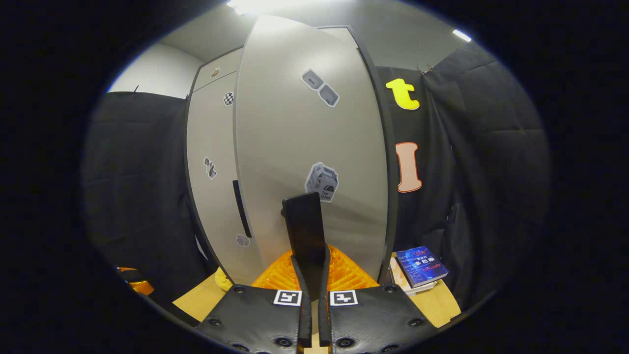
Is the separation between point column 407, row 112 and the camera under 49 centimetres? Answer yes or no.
No

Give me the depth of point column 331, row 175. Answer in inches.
5.7

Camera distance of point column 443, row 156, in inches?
27.1

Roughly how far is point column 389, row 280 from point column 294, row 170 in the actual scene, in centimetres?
65.6

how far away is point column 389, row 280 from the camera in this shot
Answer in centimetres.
46.6

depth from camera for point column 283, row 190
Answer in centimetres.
13.7

